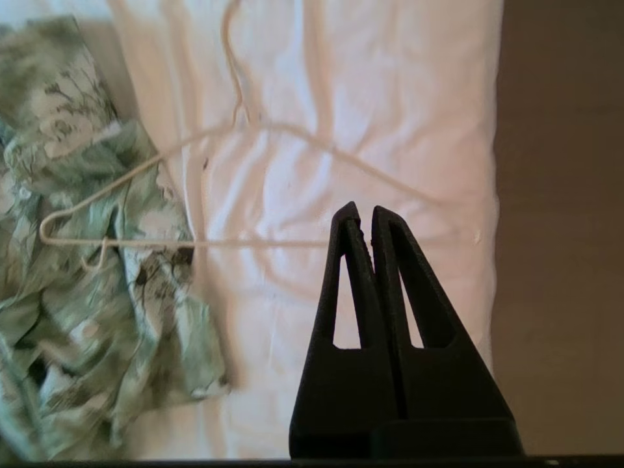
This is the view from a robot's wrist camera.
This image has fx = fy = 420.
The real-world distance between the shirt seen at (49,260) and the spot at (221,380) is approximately 20.5 cm.
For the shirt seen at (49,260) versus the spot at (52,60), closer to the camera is the spot at (52,60).
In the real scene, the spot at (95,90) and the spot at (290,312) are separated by 26.1 cm, point to point.
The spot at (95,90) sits 37.2 cm from the camera.
